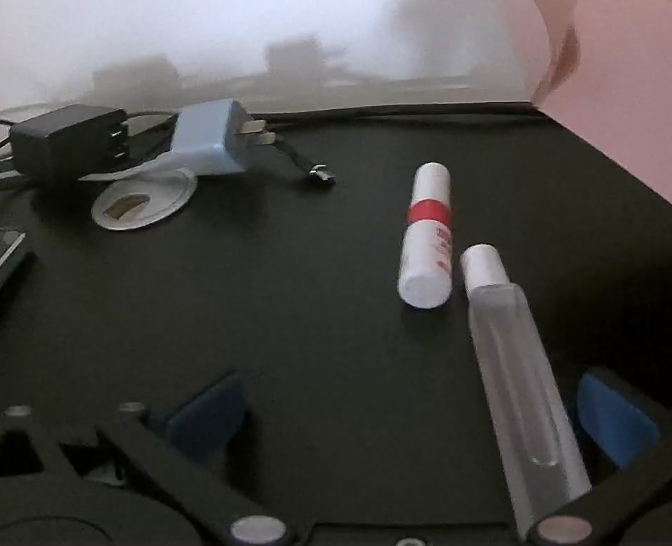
Q1. How far does the camera sit from point (331, 8)?
a) 12 inches
b) 21 inches
c) 37 inches
d) 7 inches
A1. a)

Q2. How far from the camera would you say point (97, 219) is?
a) 6 inches
b) 10 inches
A2. b)

Q3. In terms of distance from the camera, does point (316, 93) exceed point (229, 404)?
a) No
b) Yes
A3. b)

Q4. Tell me the distance from the viewpoint to point (218, 313).
a) 2 inches
b) 7 inches
c) 3 inches
d) 1 inch
A4. b)

Q5. How much further from the camera does point (239, 284) appear to be than point (170, 427)?
a) 6 inches
b) 4 inches
A5. b)

Q6. Q: distance between point (170, 427) and point (97, 219)?
a) 7 inches
b) 13 inches
c) 4 inches
d) 2 inches
A6. a)

